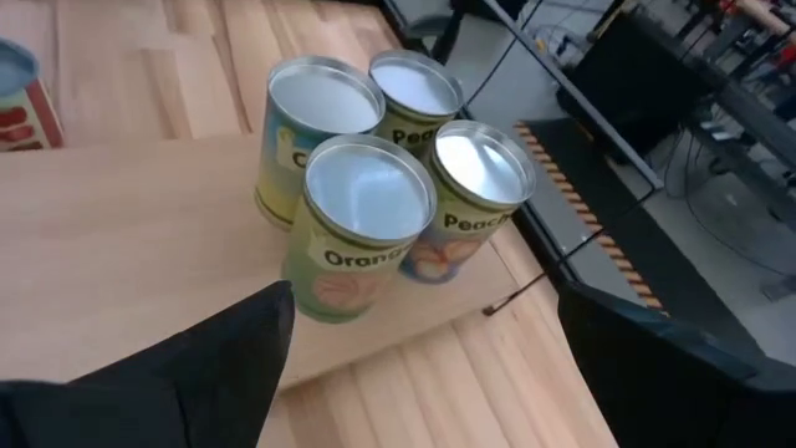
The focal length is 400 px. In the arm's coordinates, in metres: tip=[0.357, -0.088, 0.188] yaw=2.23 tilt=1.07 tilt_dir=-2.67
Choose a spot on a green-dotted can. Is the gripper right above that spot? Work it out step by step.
Green-dotted can: pixel (366, 209)
Where the gripper would land: (315, 436)
Gap right in the image ≈ -0.007 m, ignoring height (the point only appears right of the landing spot because of the viewpoint)
Gap up in the image ≈ 0.074 m
Image right, in the arm's axes = (cos(yaw), sin(yaw)) = (cos(2.23), sin(2.23)) = (-0.612, 0.790)
Image up, in the arm's axes = (-sin(yaw), cos(yaw)) = (-0.790, -0.612)
Move = gap right × image right + gap up × image up = -0.007 × (-0.612, 0.790) + 0.074 × (-0.790, -0.612) = (-0.054, -0.051) m
New position = tip + move = (0.357, -0.088) + (-0.054, -0.051) = (0.303, -0.139) m
Length of the move = √((-0.054)² + (-0.051)²) = 0.074 m
Lined up (within 0.02 m)? 0.074 ≥ 0.02, so no
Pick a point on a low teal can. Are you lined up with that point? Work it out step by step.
Low teal can: pixel (325, 103)
Where the gripper would land: (315, 436)
Gap right in the image ≈ -0.035 m, ignoring height (the point only appears right of the landing spot because of the viewpoint)
Gap up in the image ≈ 0.144 m
Image right, in the arm's axes = (cos(yaw), sin(yaw)) = (cos(2.23), sin(2.23)) = (-0.612, 0.790)
Image up, in the arm's axes = (-sin(yaw), cos(yaw)) = (-0.790, -0.612)
Move = gap right × image right + gap up × image up = -0.035 × (-0.612, 0.790) + 0.144 × (-0.790, -0.612) = (-0.092, -0.116) m
New position = tip + move = (0.357, -0.088) + (-0.092, -0.116) = (0.265, -0.204) m
Length of the move = √((-0.092)² + (-0.116)²) = 0.148 m
Lined up (within 0.02 m)? 0.148 ≥ 0.02, so no
